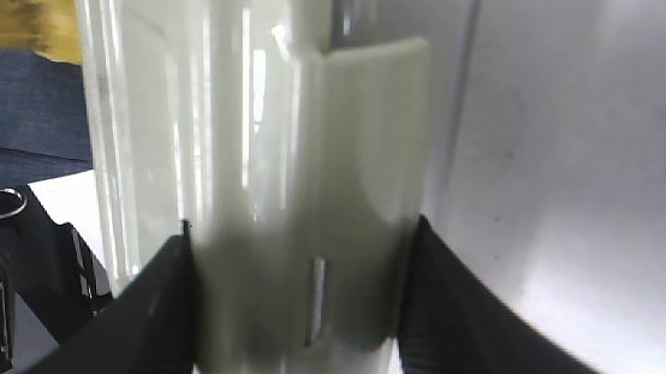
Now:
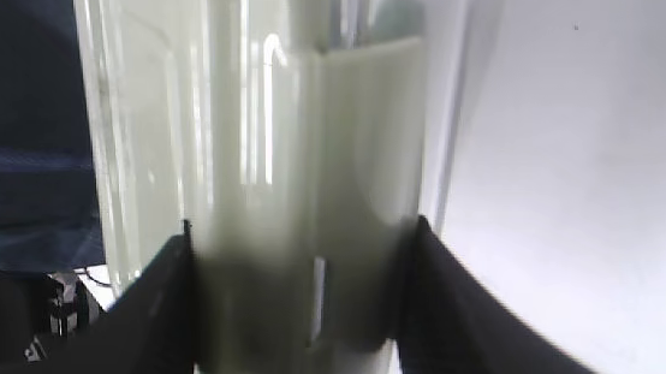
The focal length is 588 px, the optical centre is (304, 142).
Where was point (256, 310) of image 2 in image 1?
moved
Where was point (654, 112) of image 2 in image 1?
out of view
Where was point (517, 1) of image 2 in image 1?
out of view
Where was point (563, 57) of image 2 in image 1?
out of view
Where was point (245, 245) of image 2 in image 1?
moved
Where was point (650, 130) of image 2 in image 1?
out of view
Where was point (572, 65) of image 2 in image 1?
out of view
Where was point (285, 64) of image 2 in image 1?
moved
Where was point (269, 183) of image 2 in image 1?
moved
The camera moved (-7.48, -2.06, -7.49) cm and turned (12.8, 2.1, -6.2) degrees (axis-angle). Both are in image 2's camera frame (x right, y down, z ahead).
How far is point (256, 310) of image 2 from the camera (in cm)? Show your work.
In image 1: it moved, so can't triangulate
Depth by eye ≈ 9.6 cm
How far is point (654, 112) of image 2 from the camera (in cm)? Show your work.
In image 1: out of view, so can't triangulate
Depth by eye ≈ 19.9 cm
